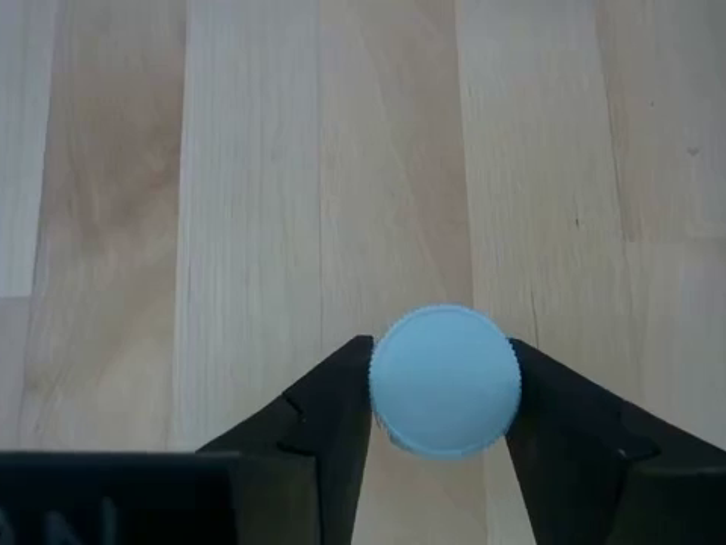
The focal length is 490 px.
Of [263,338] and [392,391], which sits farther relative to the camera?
[263,338]

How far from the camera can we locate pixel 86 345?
0.158 meters

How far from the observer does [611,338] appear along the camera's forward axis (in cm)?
13.9

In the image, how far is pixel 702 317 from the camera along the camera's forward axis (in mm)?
137

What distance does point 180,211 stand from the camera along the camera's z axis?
16.2 centimetres

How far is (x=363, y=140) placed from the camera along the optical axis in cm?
15.9

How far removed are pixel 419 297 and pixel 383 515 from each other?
0.209 feet

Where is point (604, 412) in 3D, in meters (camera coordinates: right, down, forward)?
(0.035, 0.020, 0.068)

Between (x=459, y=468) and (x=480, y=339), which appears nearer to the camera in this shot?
(x=480, y=339)

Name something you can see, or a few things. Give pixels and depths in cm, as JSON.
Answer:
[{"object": "white cap", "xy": [443, 377], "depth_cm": 9.0}]

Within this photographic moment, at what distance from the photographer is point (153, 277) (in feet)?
0.523

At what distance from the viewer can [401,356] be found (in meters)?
0.092

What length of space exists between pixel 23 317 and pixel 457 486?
0.477 feet

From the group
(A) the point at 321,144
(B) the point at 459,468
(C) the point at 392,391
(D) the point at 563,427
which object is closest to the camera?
(D) the point at 563,427

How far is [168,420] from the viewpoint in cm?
15.1

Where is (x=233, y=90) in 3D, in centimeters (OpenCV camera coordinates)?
(-4.3, -6.1, 16.8)

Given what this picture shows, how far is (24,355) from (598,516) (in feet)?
0.554

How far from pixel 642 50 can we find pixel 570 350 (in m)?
0.101
